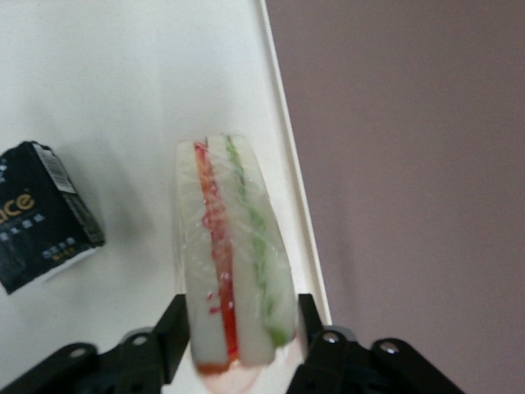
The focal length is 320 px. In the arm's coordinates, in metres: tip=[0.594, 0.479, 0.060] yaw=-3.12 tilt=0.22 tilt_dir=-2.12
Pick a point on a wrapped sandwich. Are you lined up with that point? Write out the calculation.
Wrapped sandwich: at (230, 263)
Where the gripper would land: (246, 306)
Offset right in the picture ≈ -0.007 m
Offset up in the picture ≈ 0.025 m
Picture right, in the arm's axes = (cos(yaw), sin(yaw)) = (cos(-3.12), sin(-3.12)) = (-1.000, -0.022)
Picture up, in the arm's axes = (-sin(yaw), cos(yaw)) = (0.022, -1.000)
Move = offset right · picture right + offset up · picture up = -0.007 · (-1.000, -0.022) + 0.025 · (0.022, -1.000) = (0.008, -0.025) m
New position = tip + move = (0.594, 0.479) + (0.008, -0.025) = (0.602, 0.454) m
Distance to move = √(0.008² + (-0.025)²) = 0.026 m
Lined up (within 0.02 m)? 0.026 ≥ 0.02, so no
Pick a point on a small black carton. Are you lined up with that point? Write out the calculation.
Small black carton: at (45, 217)
Where the gripper would land: (246, 306)
Offset right in the picture ≈ -0.108 m
Offset up in the picture ≈ 0.045 m
Picture right, in the arm's axes = (cos(yaw), sin(yaw)) = (cos(-3.12), sin(-3.12)) = (-1.000, -0.022)
Picture up, in the arm's axes = (-sin(yaw), cos(yaw)) = (0.022, -1.000)
Move = offset right · picture right + offset up · picture up = -0.108 · (-1.000, -0.022) + 0.045 · (0.022, -1.000) = (0.109, -0.043) m
New position = tip + move = (0.594, 0.479) + (0.109, -0.043) = (0.703, 0.436) m
Distance to move = √(0.109² + (-0.043)²) = 0.117 m
Lined up (within 0.02 m)? 0.117 ≥ 0.02, so no
